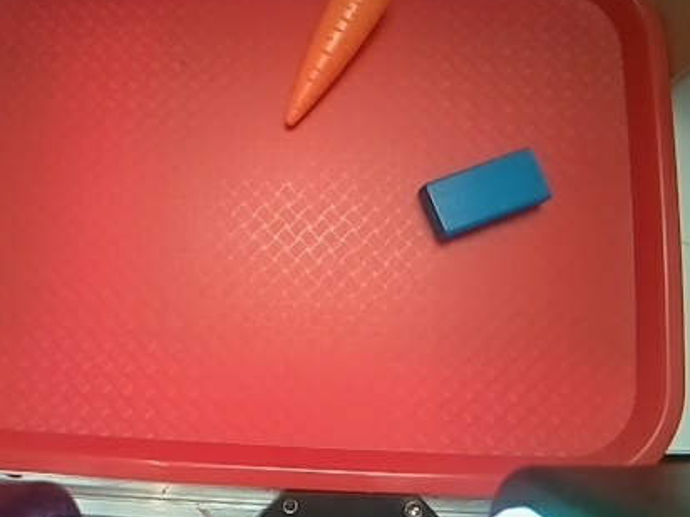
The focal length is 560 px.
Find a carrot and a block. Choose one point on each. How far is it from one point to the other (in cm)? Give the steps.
Carrot: at (339, 42), depth ≈ 30.9 cm
Block: at (484, 191), depth ≈ 30.1 cm
Difference across the image ≈ 11.7 cm
Depth difference = 30.9 − 30.1 = 0.8 cm
Distance = √(difference across the image² + depth difference²) = √(11.7² + 0.8²) = 11.7 cm
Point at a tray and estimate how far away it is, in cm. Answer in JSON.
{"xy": [176, 246], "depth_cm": 31.5}
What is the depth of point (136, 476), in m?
0.293
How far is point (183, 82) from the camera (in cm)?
32.4
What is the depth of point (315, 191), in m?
0.316
